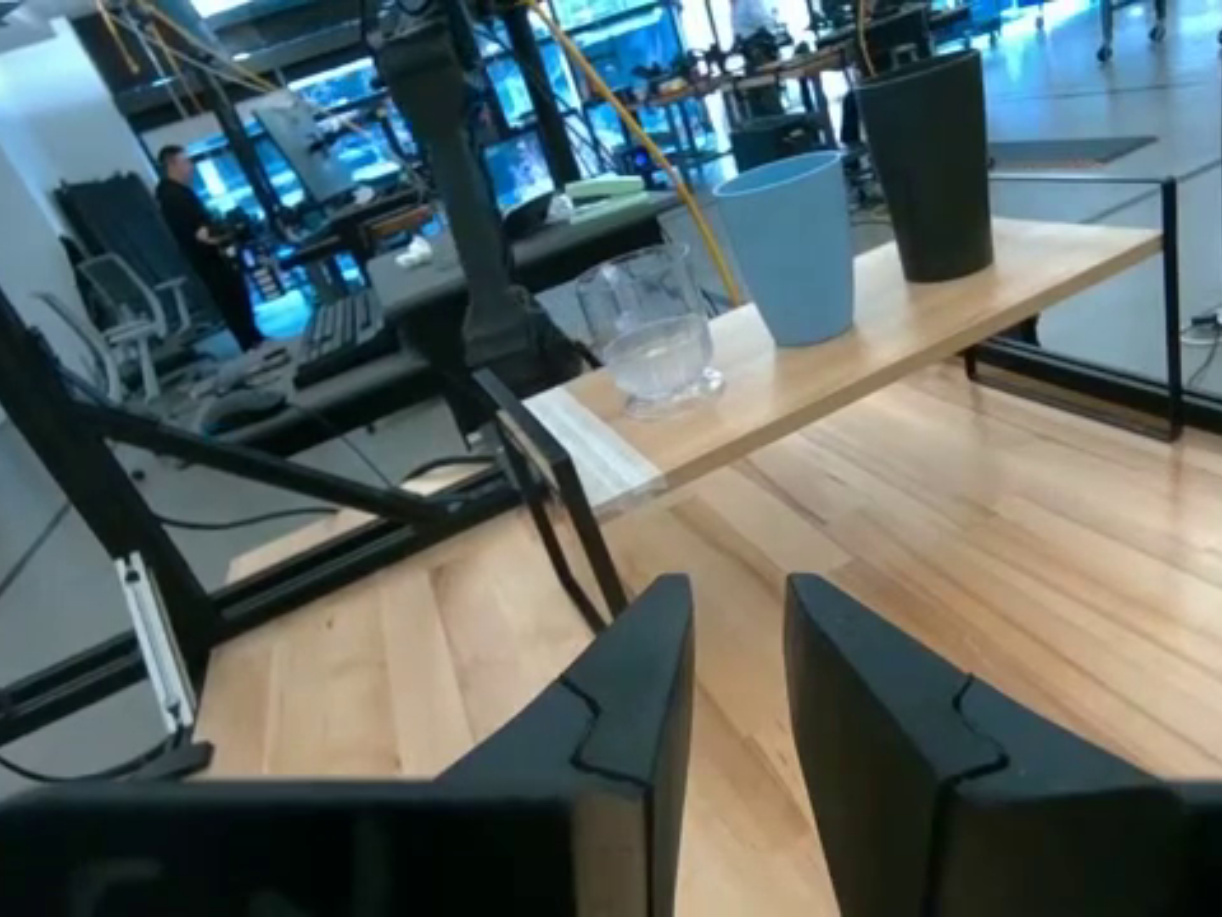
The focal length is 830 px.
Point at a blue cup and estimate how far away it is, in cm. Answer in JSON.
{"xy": [782, 205], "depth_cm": 47.5}
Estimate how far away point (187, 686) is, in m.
0.645
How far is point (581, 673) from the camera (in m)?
0.075
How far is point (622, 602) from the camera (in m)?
0.440
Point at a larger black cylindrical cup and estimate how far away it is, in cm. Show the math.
Location: (922, 113)
Endpoints: (916, 65), (958, 275)
Size in the image = sqrt((958 - 916)^2 + (275 - 65)^2) = 214 px
True size ≈ 13.3 cm
Distance = focal length * true size / size in the image = 830 * 13.3 / 214 = 51.6 cm
